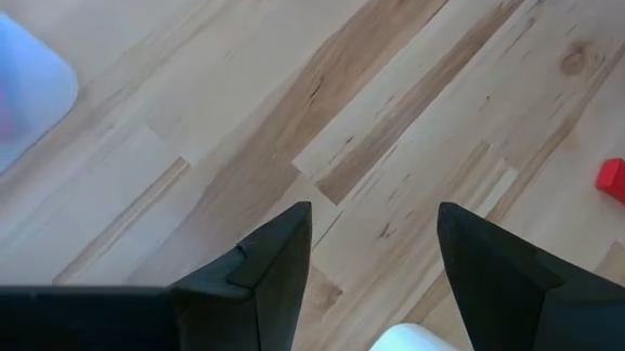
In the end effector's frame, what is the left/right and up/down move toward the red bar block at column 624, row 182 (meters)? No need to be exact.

right by 0.20 and down by 0.05

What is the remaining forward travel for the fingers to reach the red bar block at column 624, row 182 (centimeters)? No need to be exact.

15

